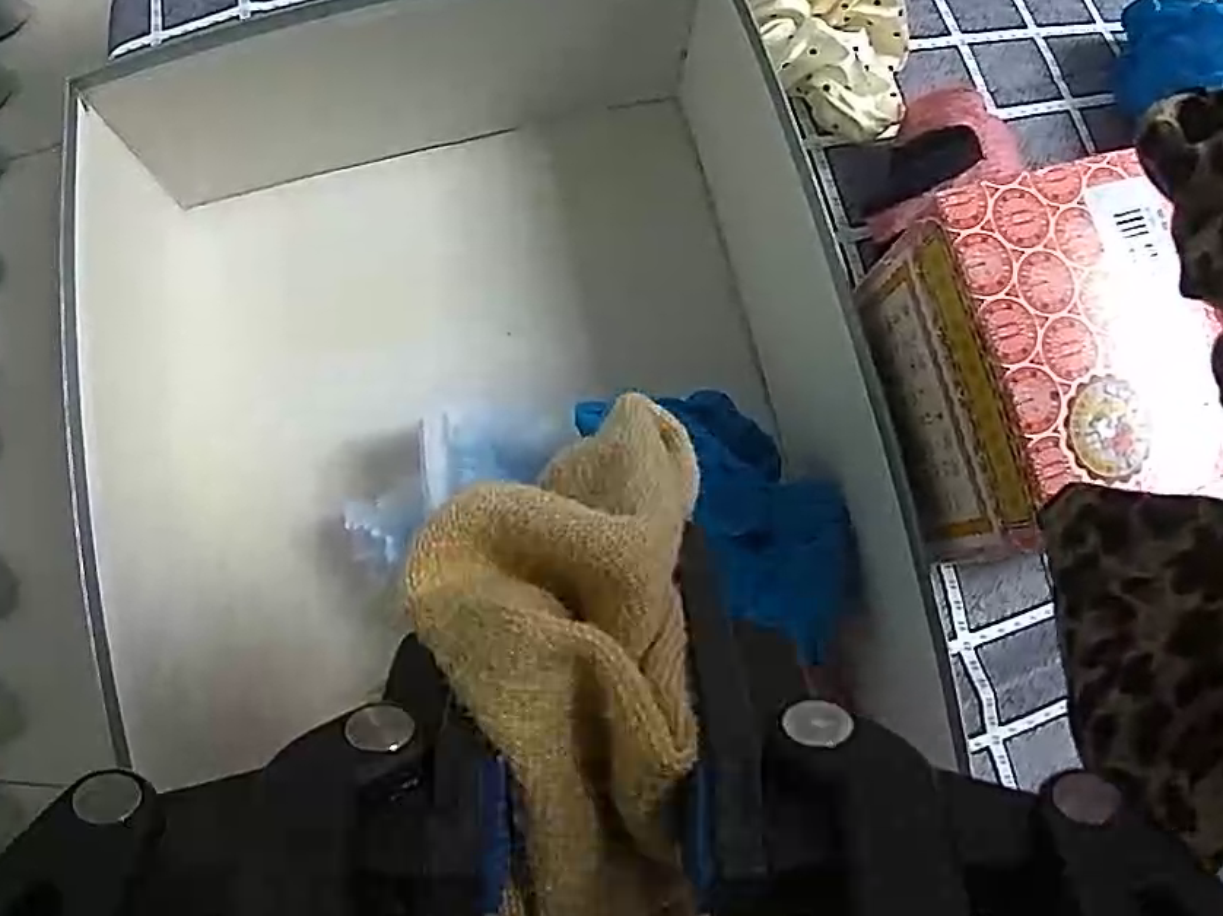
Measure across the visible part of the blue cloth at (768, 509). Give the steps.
Physical span: about 7.4 cm
Edge pixels: (738, 407), (815, 663)
Apparent span = sqrt((815 - 738)^2 + (663 - 407)^2) = 267 px
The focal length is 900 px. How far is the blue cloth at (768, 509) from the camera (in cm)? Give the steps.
Distance = focal length * physical span / apparent span = 900 * 7.4 / 267 = 24.9 cm
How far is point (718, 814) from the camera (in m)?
0.071
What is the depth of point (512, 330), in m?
0.312
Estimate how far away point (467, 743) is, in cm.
7.8
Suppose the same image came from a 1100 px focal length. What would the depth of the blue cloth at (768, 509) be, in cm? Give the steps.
Distance = focal length * physical span / apparent span = 1100 * 7.4 / 267 = 30.5 cm
